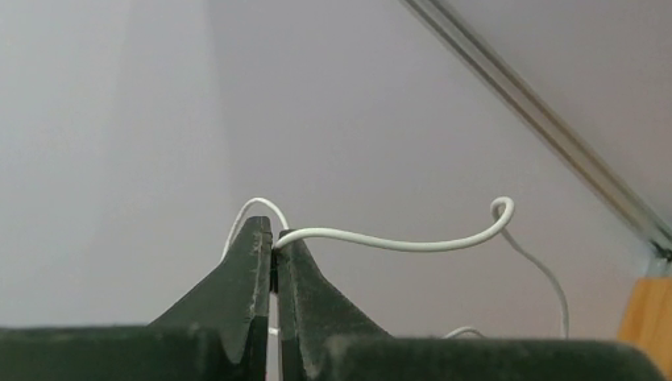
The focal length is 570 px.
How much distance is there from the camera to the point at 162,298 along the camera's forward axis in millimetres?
551

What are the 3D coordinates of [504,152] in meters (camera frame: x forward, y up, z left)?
(0.790, 0.052, -0.223)

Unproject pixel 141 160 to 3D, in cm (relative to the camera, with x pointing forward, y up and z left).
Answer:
(56.2, 3.1, 19.8)

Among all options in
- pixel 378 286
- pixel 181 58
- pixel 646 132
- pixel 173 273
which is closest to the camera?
pixel 173 273

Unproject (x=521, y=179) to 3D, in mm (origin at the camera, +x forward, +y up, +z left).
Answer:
(796, 15, -247)

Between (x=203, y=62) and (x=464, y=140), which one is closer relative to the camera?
(x=203, y=62)

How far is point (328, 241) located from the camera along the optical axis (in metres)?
0.644

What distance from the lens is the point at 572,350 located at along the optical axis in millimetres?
36

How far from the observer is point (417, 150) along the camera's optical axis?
0.723 metres

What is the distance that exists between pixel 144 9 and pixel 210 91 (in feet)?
0.368

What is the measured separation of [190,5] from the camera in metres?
0.612

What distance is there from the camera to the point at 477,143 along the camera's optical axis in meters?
0.770

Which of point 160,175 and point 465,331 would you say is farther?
point 465,331

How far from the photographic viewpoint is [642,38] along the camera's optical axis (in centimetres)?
65.5

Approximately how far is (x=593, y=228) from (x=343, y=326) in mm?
844

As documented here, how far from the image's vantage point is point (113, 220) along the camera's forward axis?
1.771 feet

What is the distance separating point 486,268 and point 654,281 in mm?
274

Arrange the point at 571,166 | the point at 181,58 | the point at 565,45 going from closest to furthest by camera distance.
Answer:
the point at 181,58
the point at 565,45
the point at 571,166

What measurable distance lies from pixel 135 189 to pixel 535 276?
1.718 ft

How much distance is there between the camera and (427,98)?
74.5cm

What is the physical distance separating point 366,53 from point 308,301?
0.648 m

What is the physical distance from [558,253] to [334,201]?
1.127 ft

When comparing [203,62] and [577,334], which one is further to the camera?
[577,334]
